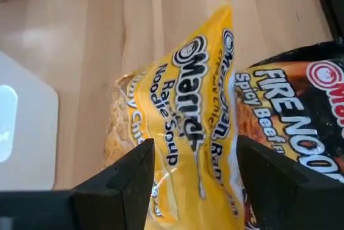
Could you tell me how far to the left or right the yellow noodle packet @ (185,127) is from the fingers?
left: 0.003 m
From the fingertips, how far forward (along the gripper axis) is the yellow noodle packet @ (185,127)?
0.008 m
wrist camera vertical offset from the gripper's centerline to the yellow noodle packet @ (185,127)
up: 0.009 m
